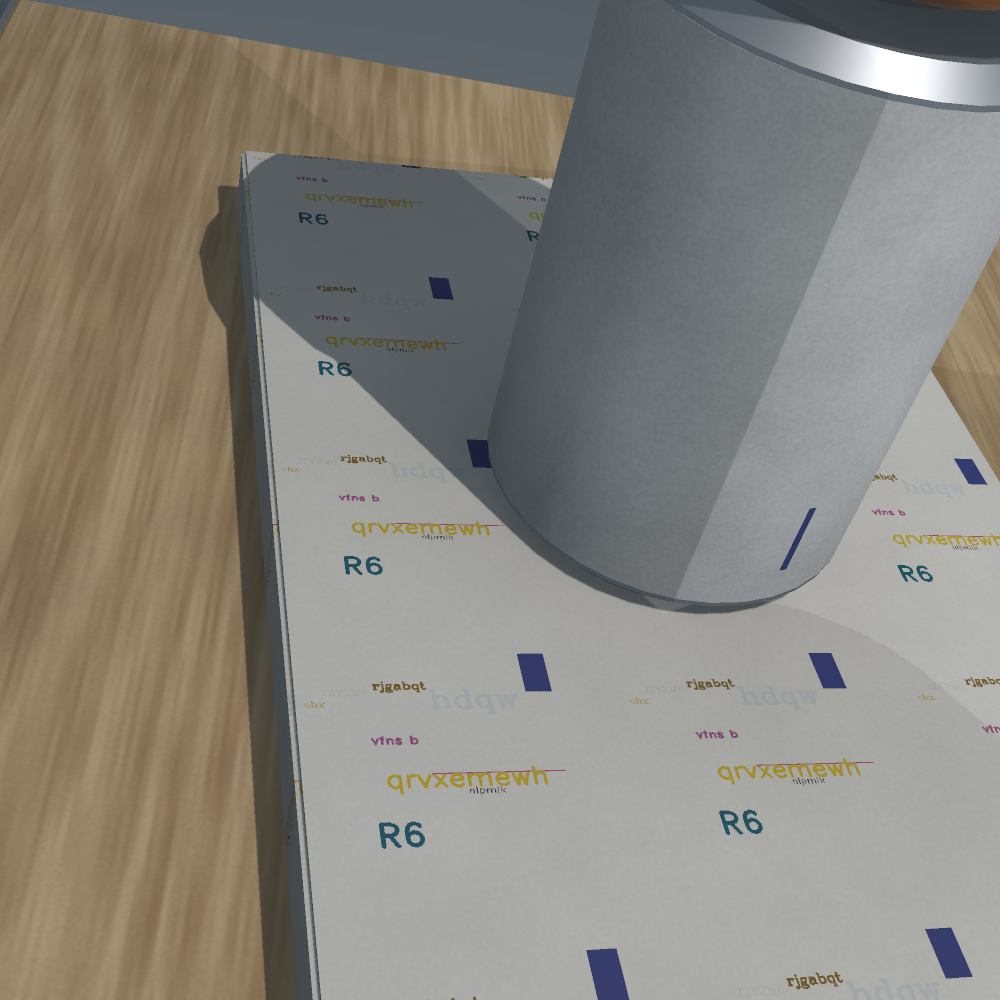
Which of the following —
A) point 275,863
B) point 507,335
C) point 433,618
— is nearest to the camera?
point 275,863

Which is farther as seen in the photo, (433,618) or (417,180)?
(417,180)

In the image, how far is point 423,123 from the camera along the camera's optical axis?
0.408m

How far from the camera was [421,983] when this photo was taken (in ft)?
0.643

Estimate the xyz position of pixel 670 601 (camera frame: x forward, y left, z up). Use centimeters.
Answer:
(26.2, -3.2, -1.9)

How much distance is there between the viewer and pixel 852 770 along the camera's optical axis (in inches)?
9.47

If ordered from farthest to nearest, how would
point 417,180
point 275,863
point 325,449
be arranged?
1. point 417,180
2. point 325,449
3. point 275,863

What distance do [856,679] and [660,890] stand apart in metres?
0.064

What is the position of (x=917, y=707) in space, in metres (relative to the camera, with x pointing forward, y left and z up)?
(0.255, -0.076, -0.038)

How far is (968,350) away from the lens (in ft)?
1.242

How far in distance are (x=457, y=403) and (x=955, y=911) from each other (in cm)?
13.6

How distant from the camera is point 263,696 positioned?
24.6cm

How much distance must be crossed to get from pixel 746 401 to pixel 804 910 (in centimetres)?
8.0

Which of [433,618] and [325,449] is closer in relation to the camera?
[433,618]

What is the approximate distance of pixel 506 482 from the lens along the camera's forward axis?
265mm

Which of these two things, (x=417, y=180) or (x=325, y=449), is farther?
(x=417, y=180)

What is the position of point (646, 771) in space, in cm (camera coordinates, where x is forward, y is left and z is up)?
(23.1, -2.4, -4.5)

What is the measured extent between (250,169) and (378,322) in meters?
0.064

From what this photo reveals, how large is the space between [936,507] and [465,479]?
0.338 ft

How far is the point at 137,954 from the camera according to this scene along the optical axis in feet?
0.680

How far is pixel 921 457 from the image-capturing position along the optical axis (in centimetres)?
31.1

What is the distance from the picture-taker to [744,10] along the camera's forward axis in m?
0.191
